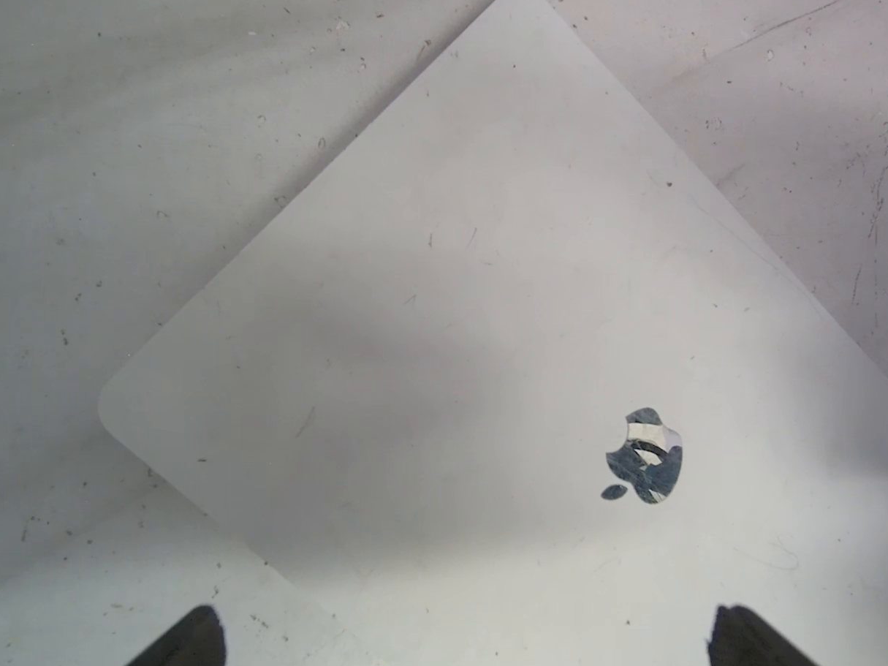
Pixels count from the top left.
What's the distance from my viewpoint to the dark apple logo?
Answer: About 185 millimetres.
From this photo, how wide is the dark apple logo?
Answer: About 26 millimetres.
